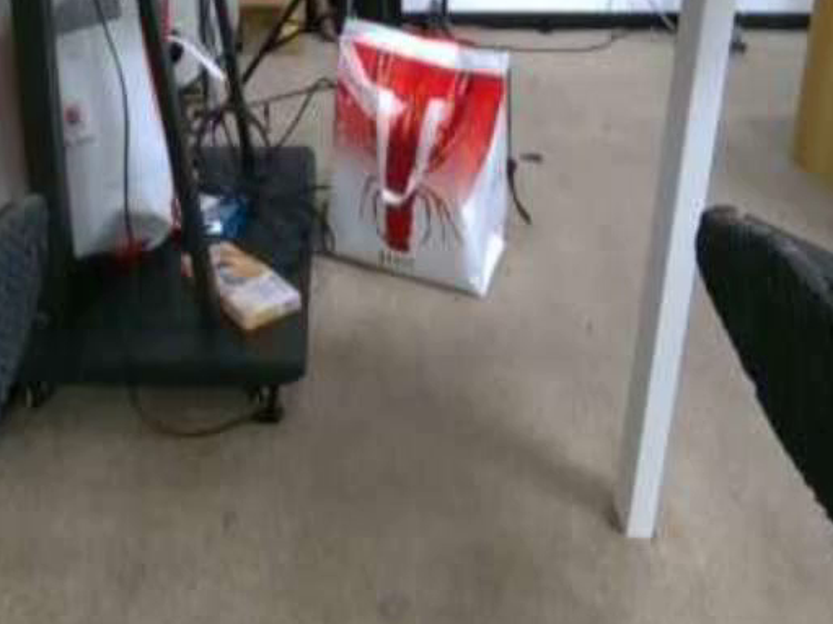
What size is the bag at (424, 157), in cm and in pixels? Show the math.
True size ≈ 28.9 cm
Edge pixels: (334, 152), (504, 163)
Size in the image = √((504 - 334)² + (163 - 152)²) = 170 px
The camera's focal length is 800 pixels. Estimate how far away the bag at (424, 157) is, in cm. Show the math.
Depth = focal length × true size / size in the image = 800 × 28.9 / 170 = 136.0 cm
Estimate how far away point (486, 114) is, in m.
1.26
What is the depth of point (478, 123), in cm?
126.5
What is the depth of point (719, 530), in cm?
89.8
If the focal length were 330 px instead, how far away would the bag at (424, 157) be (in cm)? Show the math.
Depth = focal length × true size / size in the image = 330 × 28.9 / 170 = 56.1 cm
